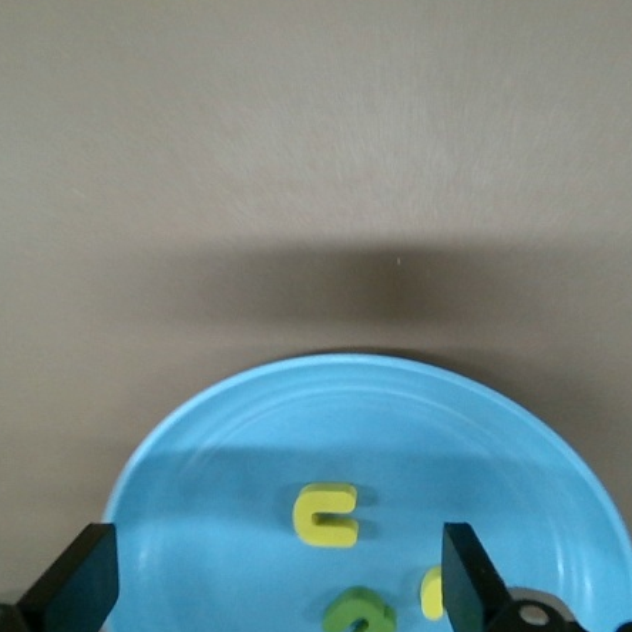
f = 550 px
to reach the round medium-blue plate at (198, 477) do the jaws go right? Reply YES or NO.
NO
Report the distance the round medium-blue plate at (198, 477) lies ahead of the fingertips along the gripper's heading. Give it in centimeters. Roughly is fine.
5 cm forward.
